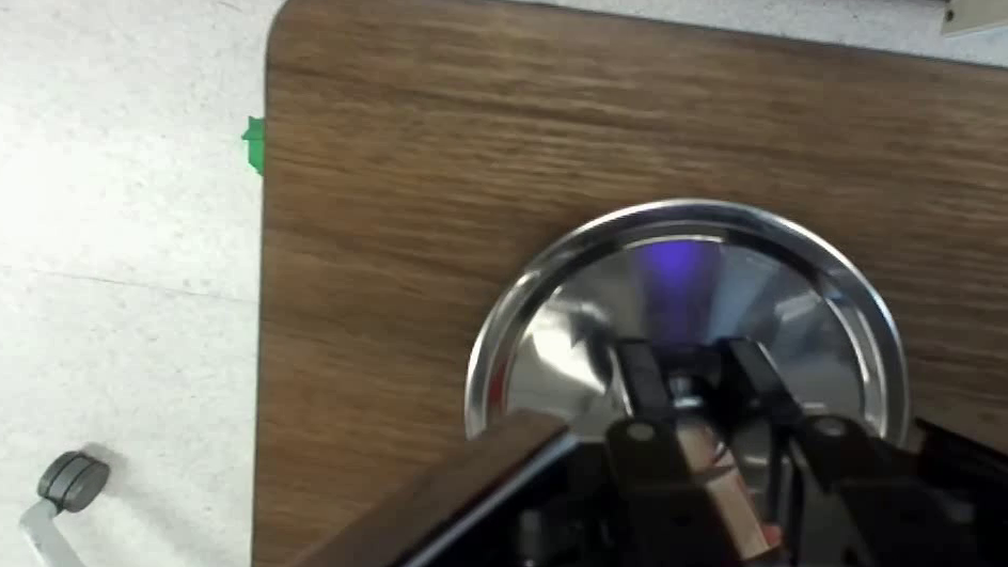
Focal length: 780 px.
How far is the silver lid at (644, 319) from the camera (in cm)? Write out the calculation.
Real span ≈ 8.4 cm
Endpoints: (488, 317), (893, 324)
Apparent span = √((893 − 488)² + (324 − 317)²) = 405 px
Distance from the camera = focal length × real span ÷ apparent span = 780 × 8.4 ÷ 405 = 16.2 cm
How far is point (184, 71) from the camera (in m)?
0.88
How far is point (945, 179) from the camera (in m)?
0.16
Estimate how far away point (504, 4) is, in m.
0.16
